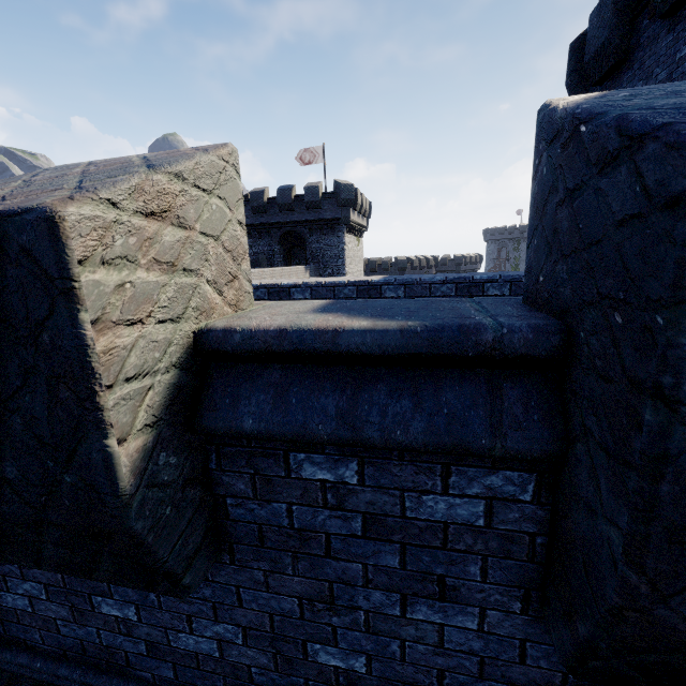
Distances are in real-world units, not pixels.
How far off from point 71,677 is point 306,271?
26.7 metres

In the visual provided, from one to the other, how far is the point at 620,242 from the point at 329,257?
31.0m

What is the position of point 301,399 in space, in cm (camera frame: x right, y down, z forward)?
(-19, 26, 157)

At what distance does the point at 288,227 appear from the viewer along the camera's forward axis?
102 ft

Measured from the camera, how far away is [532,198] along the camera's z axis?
5.75 feet

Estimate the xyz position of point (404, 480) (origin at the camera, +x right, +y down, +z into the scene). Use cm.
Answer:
(28, 63, 157)

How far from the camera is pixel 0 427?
131cm

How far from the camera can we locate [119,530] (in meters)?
1.31

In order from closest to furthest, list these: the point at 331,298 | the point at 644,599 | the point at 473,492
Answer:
the point at 644,599
the point at 473,492
the point at 331,298

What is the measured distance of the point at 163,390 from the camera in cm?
148

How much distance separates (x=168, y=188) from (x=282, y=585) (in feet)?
6.88

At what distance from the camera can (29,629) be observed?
256 cm

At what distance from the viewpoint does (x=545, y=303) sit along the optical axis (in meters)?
1.55

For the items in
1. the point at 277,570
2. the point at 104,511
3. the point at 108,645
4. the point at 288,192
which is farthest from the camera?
the point at 288,192

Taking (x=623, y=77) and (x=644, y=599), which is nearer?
(x=644, y=599)

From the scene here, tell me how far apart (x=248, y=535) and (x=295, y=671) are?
0.95 m

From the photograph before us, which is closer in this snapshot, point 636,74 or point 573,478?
point 573,478

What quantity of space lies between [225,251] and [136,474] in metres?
1.20

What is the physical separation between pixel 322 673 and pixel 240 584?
27.8 inches

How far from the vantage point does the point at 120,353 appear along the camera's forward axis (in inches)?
49.9

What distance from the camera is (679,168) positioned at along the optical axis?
745 mm

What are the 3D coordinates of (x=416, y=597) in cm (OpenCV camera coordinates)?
(37, 127, 171)

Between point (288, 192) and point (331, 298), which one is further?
point (288, 192)
